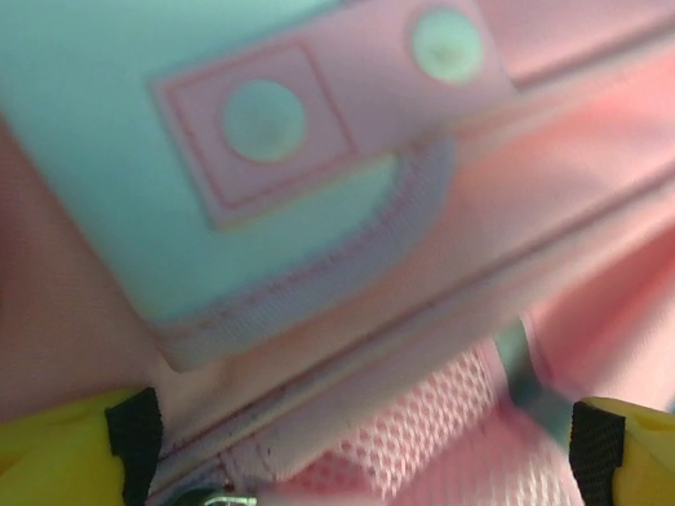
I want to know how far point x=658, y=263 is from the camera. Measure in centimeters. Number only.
13.1

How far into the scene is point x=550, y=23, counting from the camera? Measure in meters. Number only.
0.113

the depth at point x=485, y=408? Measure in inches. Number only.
4.7

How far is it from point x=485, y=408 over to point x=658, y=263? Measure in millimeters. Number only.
62

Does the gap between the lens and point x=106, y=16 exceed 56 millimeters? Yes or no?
Yes

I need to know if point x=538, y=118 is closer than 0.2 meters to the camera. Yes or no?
Yes

